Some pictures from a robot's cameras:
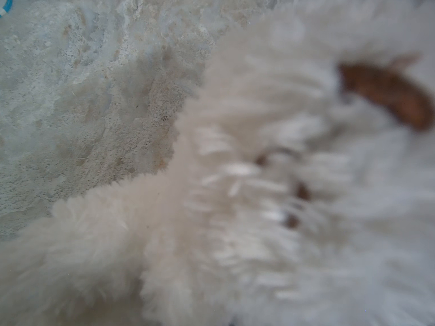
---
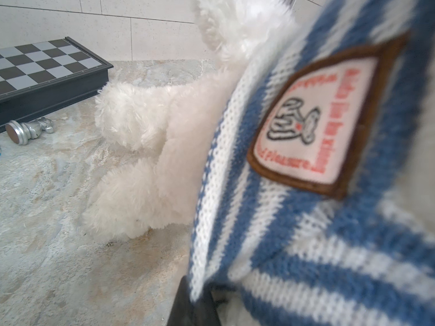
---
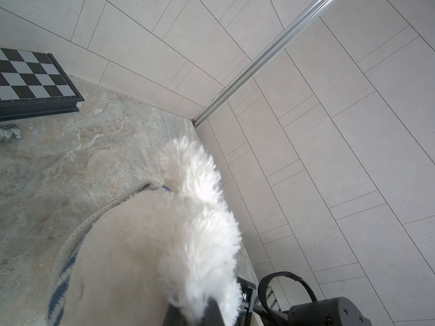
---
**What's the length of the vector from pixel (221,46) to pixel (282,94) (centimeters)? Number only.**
27.8

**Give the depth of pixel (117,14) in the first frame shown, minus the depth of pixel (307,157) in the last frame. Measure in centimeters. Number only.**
-51.0

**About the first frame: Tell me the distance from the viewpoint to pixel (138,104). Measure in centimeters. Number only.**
18.8

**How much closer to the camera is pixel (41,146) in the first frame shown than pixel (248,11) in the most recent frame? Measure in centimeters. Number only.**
45.9

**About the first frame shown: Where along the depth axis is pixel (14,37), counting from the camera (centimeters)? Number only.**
16.7

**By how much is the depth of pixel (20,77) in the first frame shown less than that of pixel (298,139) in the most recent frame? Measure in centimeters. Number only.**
56.5

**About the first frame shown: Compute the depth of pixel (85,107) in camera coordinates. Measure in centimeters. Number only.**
17.3

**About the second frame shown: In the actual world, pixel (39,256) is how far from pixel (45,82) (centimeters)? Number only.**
23.6

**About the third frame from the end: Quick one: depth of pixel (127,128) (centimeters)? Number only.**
18.0

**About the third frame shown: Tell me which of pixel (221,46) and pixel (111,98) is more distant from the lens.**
pixel (221,46)

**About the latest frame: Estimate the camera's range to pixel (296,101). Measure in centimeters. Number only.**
73.6

